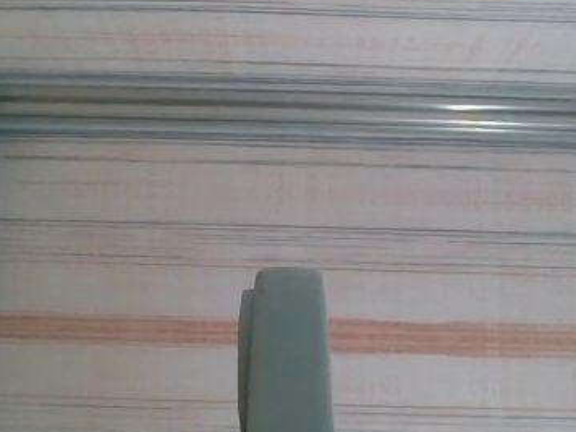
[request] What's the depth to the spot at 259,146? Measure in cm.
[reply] 72.8
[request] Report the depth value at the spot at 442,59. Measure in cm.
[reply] 64.7
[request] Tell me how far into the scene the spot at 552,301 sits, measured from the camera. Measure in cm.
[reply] 69.1
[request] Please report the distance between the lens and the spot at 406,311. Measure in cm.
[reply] 68.5
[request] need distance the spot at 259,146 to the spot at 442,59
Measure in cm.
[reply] 21.9
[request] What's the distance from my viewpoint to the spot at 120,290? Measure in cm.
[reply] 68.3
